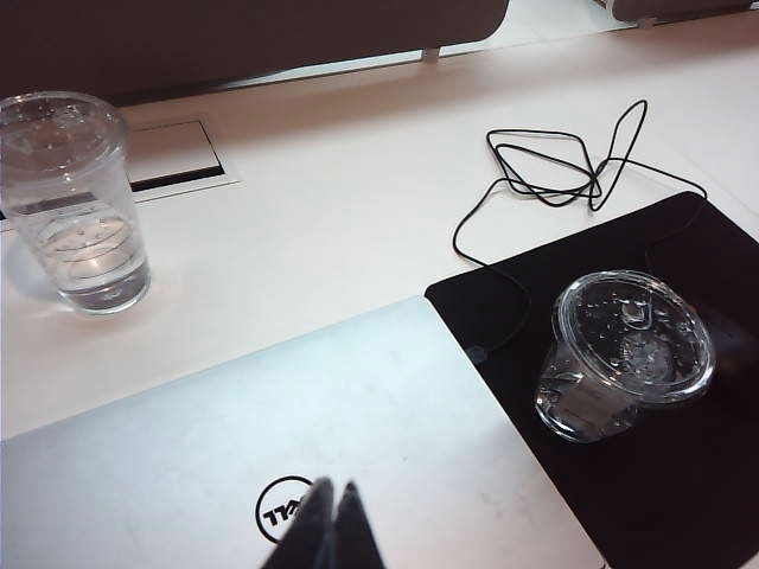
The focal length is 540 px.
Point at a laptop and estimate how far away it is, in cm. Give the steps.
Location: (273, 440)
Opposite edges: (24, 434), (516, 434)
Size in pixels = 516 - 24 = 492 px
True size ≈ 32.3 cm
Depth = focal length · true size / size in pixels = 540 · 32.3 / 492 = 35.5 cm
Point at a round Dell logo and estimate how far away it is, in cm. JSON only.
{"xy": [285, 512], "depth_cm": 32.9}
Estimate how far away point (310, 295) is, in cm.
46.0
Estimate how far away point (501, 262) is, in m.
0.51
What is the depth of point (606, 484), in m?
0.38
